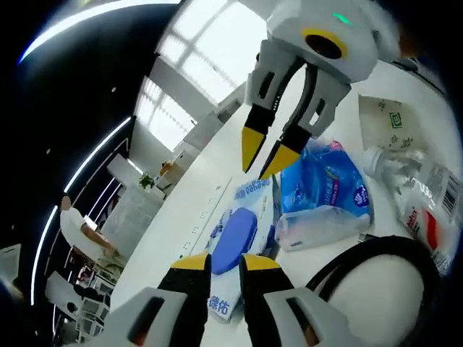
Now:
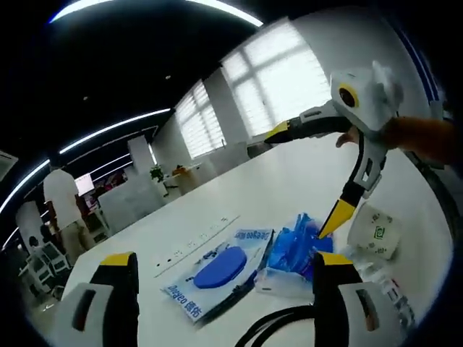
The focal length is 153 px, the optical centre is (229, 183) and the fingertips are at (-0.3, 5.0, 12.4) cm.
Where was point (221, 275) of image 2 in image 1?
[235, 249]
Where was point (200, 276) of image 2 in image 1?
[214, 260]
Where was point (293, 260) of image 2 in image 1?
[313, 190]
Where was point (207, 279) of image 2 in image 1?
[222, 261]
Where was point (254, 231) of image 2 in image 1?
[252, 182]
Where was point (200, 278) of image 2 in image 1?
[215, 262]
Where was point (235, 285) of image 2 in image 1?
[255, 254]
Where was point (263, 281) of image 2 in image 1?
[287, 235]
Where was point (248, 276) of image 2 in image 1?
[266, 237]
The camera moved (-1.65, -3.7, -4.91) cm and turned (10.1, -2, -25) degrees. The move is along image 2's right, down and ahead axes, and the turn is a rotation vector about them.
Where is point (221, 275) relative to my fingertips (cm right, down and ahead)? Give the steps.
In image 1: (235, 249)
Lens distortion: large, but it mostly cancels out here
Without the rotation = (235, 249) rotated by (-10.1, 2, 25) degrees = (204, 280)
Disparity in x = 204 - 221 = -17 px
Pixels from centre = 204 - 229 = -25 px
Depth = (focal length * move right - pixels from centre * move ahead) / disparity = (153 * (-1.65) - (-25) * (-4.91)) / (-17) = (-252.45 - 122.75) / (-17) = -375.2 / (-17) = 22.1 cm
Right of the camera ≈ -1.3 cm
Down from the camera ≈ 15.1 cm
From the fingertips = (right, down, depth) - fingertips = (-1.3, 15.1, 22.1) - (-0.3, 5.0, 12.4) = (-1.0, 10.1, 9.7) cm
Between the fingers? no
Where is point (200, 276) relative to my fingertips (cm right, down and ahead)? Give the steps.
In image 1: (214, 260)
Lens distortion: large, but it mostly cancels out here
Without the rotation = (214, 260) rotated by (-10.1, 2, 25) degrees = (178, 281)
Disparity in x = 178 - 200 = -22 px
Pixels from centre = 178 - 229 = -51 px
Depth = (focal length * move right - pixels from centre * move ahead) / disparity = (153 * (-1.65) - (-51) * (-4.91)) / (-22) = (-252.45 - 250.41) / (-22) = -502.86 / (-22) = 22.9 cm
Right of the camera ≈ -4.9 cm
Down from the camera ≈ 16.2 cm
From the fingertips = (right, down, depth) - fingertips = (-4.9, 16.2, 22.9) - (-0.3, 5.0, 12.4) = (-4.6, 11.2, 10.5) cm
Between the fingers? no
